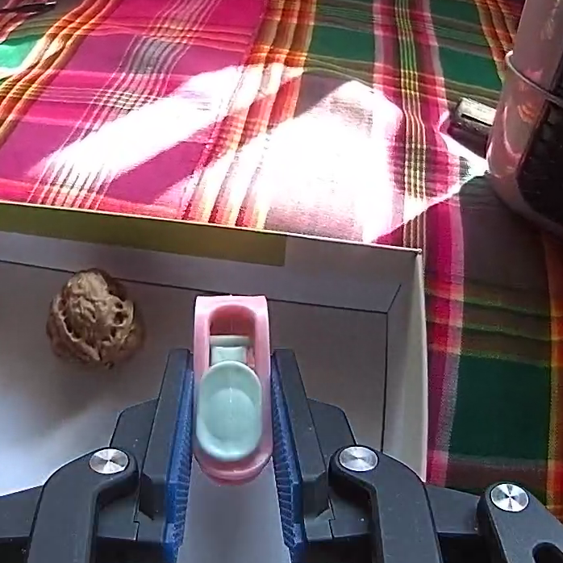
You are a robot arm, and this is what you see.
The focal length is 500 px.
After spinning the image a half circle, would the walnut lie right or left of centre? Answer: right
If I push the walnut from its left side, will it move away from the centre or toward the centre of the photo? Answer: toward the centre
